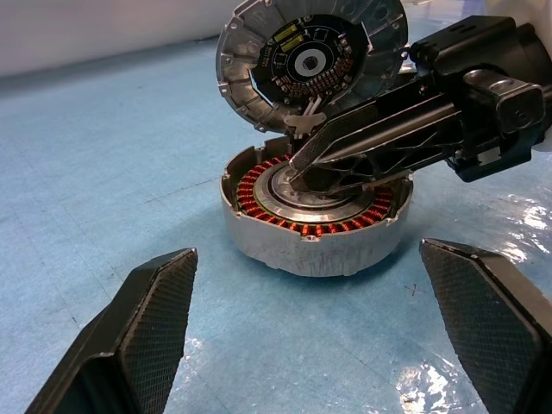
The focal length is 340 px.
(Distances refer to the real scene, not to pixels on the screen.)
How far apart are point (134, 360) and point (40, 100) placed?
14.32 inches

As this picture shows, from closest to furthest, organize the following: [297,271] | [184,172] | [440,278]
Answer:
[440,278] → [297,271] → [184,172]

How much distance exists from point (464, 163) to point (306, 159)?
66 millimetres

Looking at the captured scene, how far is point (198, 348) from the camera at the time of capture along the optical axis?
5.27 inches

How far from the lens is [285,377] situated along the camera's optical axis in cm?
12.6

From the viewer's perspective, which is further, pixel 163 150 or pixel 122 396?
pixel 163 150

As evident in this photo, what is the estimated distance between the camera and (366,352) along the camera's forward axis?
133 mm

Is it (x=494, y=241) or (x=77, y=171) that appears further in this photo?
(x=77, y=171)

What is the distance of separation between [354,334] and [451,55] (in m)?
0.12

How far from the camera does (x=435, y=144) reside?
0.13 metres

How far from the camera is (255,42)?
0.15m

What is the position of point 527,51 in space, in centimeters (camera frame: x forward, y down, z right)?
(12.2, -5.8, 9.1)

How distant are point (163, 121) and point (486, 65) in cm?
24.8

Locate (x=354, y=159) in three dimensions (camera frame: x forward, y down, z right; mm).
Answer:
(143, -21, 33)

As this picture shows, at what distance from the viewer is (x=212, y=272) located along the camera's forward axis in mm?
165

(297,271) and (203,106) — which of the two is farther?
(203,106)

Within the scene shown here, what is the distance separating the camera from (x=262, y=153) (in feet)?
0.63

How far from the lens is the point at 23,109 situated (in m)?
0.31

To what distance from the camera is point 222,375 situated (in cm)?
12.6

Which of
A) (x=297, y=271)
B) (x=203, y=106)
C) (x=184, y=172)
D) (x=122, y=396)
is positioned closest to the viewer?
(x=122, y=396)

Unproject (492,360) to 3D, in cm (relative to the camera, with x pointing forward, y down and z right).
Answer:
(7.2, 3.3, 4.6)

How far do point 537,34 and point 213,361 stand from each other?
0.17 meters
